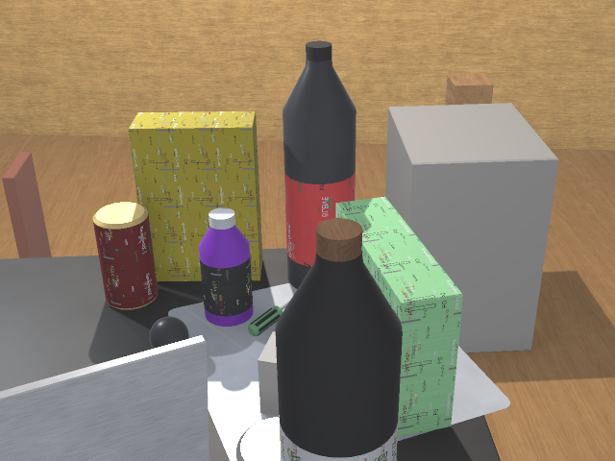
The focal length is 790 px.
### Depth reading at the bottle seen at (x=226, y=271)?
Close to 916 mm.

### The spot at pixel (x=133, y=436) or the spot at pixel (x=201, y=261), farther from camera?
The spot at pixel (x=201, y=261), it's more distant.

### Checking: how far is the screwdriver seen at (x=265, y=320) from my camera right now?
Its depth is about 938 mm.

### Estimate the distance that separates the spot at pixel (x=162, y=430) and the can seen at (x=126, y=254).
383 mm

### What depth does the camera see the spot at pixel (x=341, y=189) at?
Depth: 951 mm.

